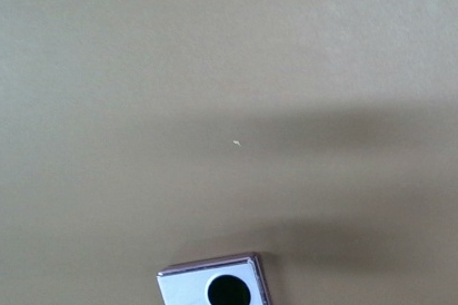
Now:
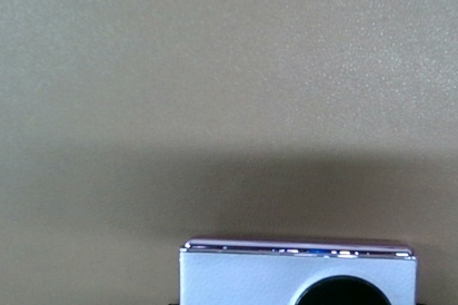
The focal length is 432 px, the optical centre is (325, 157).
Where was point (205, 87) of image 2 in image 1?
[164, 198]
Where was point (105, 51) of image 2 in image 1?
[116, 188]
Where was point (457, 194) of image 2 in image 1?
[285, 229]
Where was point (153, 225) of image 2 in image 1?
[155, 261]
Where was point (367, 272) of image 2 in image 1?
[245, 272]
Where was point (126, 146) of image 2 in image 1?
[135, 229]
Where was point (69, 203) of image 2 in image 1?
[115, 257]
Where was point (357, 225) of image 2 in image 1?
[244, 249]
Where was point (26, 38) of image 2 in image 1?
[79, 187]
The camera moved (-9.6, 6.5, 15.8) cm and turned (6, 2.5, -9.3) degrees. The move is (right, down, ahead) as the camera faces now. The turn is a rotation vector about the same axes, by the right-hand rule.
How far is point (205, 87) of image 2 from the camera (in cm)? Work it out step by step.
Match in image 1: (164, 198)
Lens distortion: small
With the camera's turn undone = (164, 198) rotated by (-6, -2.5, 9.3) degrees = (132, 216)
Shift in y = 216 − 87 = 129 px
Pixels from centre = 216 − 157 = 59 px
Depth = (focal length × move down − pixels from centre × move ahead) ÷ shift = (432 × 6.5 − 59 × 15.8) ÷ 129 = (2808 − 932.2) ÷ 129 = 1875.8 ÷ 129 = 14.5 cm
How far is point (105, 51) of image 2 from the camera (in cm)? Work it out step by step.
Match in image 1: (116, 188)
Lens distortion: small
With the camera's turn undone = (116, 188) rotated by (-6, -2.5, 9.3) degrees = (84, 198)
Shift in y = 198 − 51 = 147 px
Pixels from centre = 198 − 157 = 41 px
Depth = (focal length × move down − pixels from centre × move ahead) ÷ shift = (432 × 6.5 − 41 × 15.8) ÷ 147 = (2808 − 647.8) ÷ 147 = 2160.2 ÷ 147 = 14.7 cm
